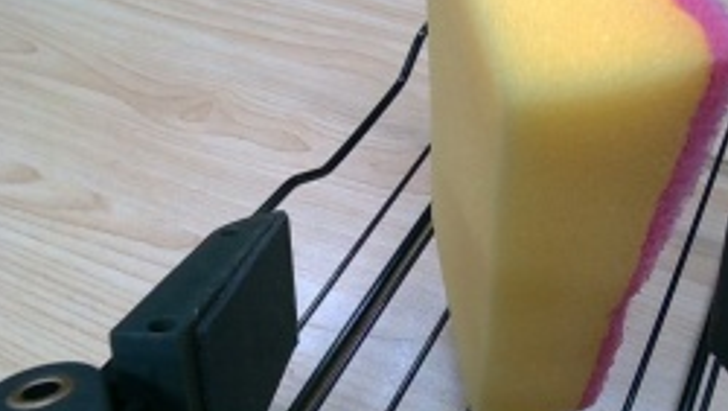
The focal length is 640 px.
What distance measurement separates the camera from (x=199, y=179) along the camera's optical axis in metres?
0.27

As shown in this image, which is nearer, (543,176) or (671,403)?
(543,176)

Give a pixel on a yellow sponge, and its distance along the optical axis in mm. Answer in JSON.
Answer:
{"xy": [551, 147], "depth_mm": 77}

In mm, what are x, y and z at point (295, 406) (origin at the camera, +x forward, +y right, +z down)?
(197, -20, 62)

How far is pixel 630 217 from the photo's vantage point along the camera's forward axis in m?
0.09

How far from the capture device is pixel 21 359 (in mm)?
226

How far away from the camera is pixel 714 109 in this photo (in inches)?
2.86

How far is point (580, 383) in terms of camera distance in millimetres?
132

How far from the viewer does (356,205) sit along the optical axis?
0.25m

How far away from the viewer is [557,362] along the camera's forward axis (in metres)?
0.12

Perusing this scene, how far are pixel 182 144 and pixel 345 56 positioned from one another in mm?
86

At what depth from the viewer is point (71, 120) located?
30.4cm

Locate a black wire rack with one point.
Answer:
[339, 161]

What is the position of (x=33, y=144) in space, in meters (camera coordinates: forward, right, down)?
(0.297, -0.141, -0.026)

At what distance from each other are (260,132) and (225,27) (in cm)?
8.3

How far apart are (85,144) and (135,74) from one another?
46mm

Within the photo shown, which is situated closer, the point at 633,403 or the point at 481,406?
the point at 481,406

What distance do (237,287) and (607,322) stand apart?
0.226 ft

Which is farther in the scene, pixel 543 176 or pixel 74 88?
pixel 74 88
